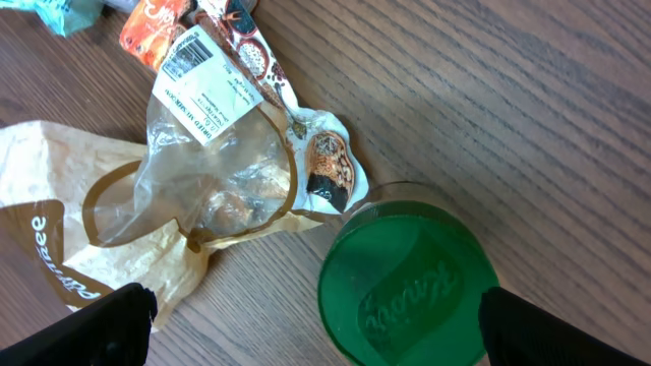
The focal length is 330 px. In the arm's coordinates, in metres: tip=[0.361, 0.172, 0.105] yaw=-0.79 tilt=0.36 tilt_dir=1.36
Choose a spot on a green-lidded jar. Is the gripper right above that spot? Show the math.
Green-lidded jar: at (408, 273)
Spot straight below the gripper: (338, 266)
Error right in the image ≈ 0.025 m
Error up in the image ≈ -0.001 m
Image right, in the arm's axes = (cos(yaw), sin(yaw)) = (cos(-0.79), sin(-0.79)) = (0.704, -0.710)
Image up, in the arm's axes = (-sin(yaw), cos(yaw)) = (0.710, 0.704)
Move = error right × image right + error up × image up = 0.025 × (0.704, -0.710) + (-0.001) × (0.710, 0.704) = (0.017, -0.018) m
New position = tip + move = (0.361, 0.172) + (0.017, -0.018) = (0.378, 0.154) m
Distance to move = √(0.017² + (-0.018)²) = 0.025 m
Lined up (within 0.02 m)? 0.025 ≥ 0.02, so no
